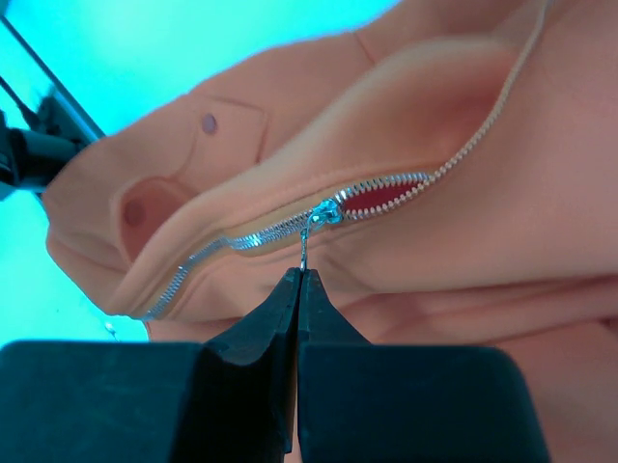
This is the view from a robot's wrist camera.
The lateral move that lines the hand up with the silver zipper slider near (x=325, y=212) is 0.009 meters to the right.
